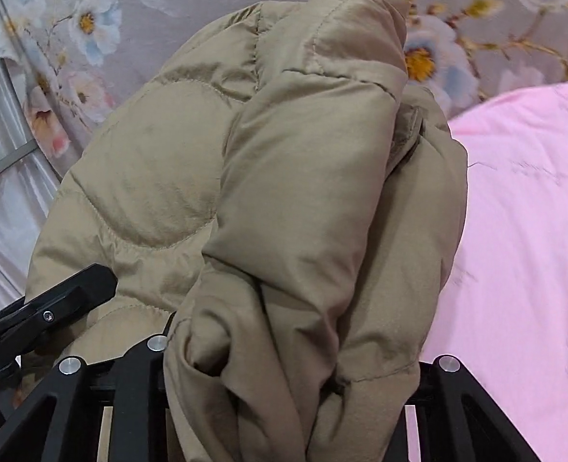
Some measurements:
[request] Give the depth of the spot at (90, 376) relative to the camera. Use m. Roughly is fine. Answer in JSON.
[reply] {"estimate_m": 0.06}
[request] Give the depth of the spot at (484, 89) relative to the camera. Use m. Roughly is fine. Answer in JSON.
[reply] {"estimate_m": 0.41}
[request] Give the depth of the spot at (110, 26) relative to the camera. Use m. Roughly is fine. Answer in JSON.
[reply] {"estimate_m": 0.43}
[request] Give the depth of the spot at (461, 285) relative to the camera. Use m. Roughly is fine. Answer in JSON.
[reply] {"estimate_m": 0.28}
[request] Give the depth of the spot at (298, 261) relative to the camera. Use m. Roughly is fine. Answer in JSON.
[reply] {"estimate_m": 0.07}
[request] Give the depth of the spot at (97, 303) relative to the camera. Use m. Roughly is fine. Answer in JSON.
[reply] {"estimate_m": 0.12}
